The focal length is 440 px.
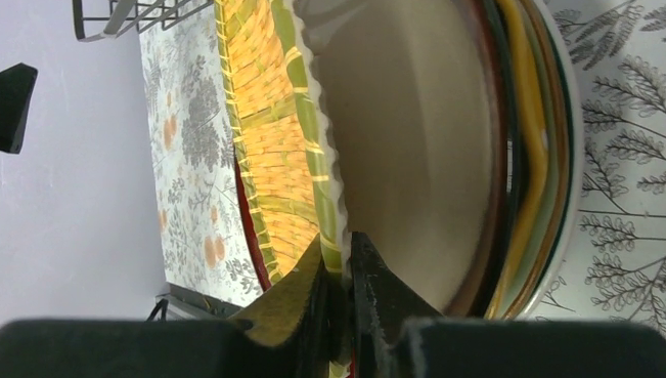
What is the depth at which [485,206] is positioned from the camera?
0.127 metres

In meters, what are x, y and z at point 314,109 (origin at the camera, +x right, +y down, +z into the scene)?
(-0.004, -0.019, 0.107)

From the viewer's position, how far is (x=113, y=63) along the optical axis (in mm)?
830

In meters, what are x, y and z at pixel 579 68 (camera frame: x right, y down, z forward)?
(0.091, -0.044, 0.159)

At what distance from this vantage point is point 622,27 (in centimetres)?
14.6

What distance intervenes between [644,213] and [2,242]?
33.80 inches

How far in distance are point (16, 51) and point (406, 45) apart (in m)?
0.834

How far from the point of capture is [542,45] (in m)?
0.137

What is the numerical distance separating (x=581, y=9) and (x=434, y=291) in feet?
0.376

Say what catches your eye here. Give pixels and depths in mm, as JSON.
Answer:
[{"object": "yellow plate", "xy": [531, 163], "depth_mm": 123}]

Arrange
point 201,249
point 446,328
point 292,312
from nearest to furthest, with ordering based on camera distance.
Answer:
point 446,328, point 292,312, point 201,249

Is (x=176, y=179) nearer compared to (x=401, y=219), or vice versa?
(x=401, y=219)

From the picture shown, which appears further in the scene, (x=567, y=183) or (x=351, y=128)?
(x=351, y=128)

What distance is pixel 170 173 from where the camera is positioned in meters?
0.664

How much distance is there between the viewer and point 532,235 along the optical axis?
0.440 ft

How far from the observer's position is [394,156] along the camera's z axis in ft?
0.546

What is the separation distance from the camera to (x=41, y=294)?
73.9cm

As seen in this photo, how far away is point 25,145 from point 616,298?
2.820 feet
